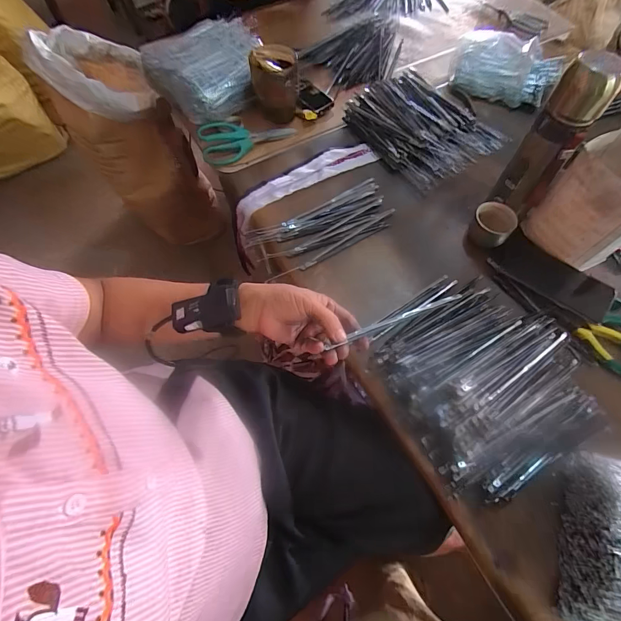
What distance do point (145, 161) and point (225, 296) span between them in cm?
85.2

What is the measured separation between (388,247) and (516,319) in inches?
8.59

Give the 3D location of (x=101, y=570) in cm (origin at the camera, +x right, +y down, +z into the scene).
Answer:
(-12.2, 15.3, 20.4)

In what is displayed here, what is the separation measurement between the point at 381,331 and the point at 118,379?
1.078ft

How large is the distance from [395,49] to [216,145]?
19.17 inches

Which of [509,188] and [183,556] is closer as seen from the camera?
[183,556]

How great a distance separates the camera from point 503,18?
826 mm

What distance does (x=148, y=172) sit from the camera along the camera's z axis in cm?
100.4

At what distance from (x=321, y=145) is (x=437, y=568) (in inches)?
40.02

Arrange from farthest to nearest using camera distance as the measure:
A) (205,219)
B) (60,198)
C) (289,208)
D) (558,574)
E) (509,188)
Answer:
(60,198) > (205,219) > (289,208) > (509,188) > (558,574)

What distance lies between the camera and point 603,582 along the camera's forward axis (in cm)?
30.2

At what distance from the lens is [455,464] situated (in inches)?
14.93

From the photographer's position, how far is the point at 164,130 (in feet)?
3.115

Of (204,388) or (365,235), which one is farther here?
(365,235)

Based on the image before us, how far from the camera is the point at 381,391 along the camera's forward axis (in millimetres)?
447

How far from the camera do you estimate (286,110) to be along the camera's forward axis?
2.163ft

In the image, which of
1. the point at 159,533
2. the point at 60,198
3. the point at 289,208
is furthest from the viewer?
the point at 60,198

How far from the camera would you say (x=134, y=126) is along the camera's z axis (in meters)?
0.924

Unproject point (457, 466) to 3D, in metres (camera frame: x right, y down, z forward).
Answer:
(0.169, 0.178, 0.378)

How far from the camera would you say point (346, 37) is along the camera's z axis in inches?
30.10

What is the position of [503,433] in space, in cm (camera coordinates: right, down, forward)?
(23.1, 14.6, 39.0)

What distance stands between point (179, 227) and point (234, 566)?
3.924 feet

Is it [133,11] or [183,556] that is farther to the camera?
[133,11]
